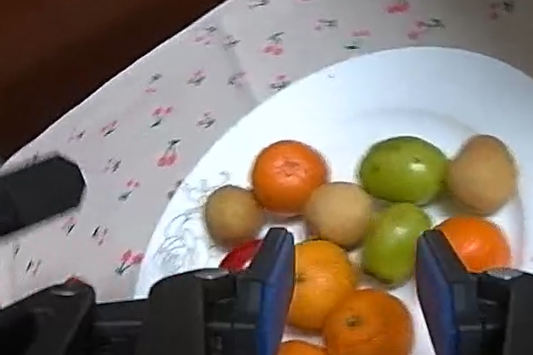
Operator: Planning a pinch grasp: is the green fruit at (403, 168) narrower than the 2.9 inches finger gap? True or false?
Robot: true
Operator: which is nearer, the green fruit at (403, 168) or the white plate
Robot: the green fruit
